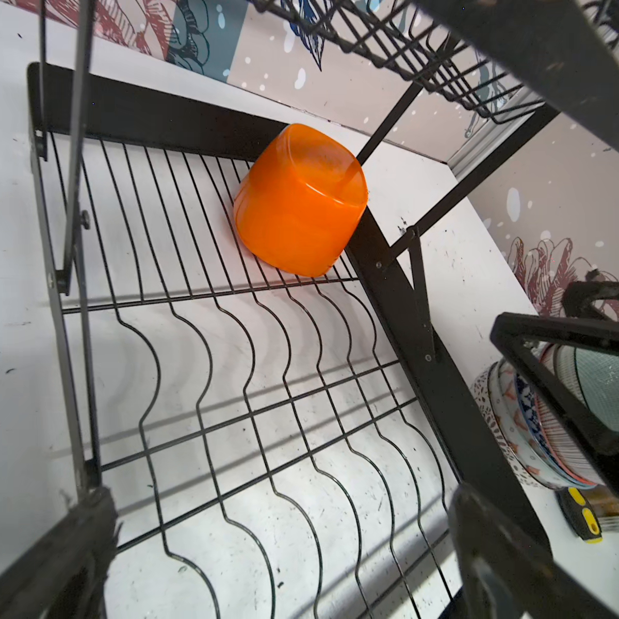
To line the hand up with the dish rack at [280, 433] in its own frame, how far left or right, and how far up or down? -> Right: 0.2 cm, then down: 10.8 cm
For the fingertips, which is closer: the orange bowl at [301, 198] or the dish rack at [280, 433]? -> The dish rack
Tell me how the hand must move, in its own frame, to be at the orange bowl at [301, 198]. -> Right: 1.9 cm, then up: 3.4 cm, then forward: 21.3 cm
